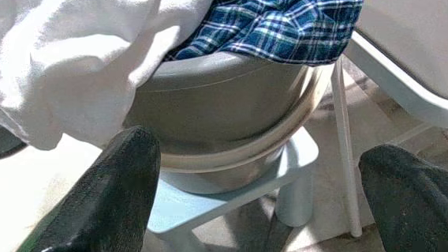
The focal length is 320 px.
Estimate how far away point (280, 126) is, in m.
0.33
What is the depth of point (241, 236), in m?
0.74
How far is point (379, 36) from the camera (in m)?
0.45
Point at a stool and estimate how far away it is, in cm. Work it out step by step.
Location: (178, 211)
Edge pixels: (160, 239), (315, 159)
Span in pixels = sqrt((315 - 160)^2 + (239 - 159)^2) = 174 px
Real span: about 26.8 cm
Depth = focal length * real span / span in pixels = 320 * 26.8 / 174 = 49.3 cm
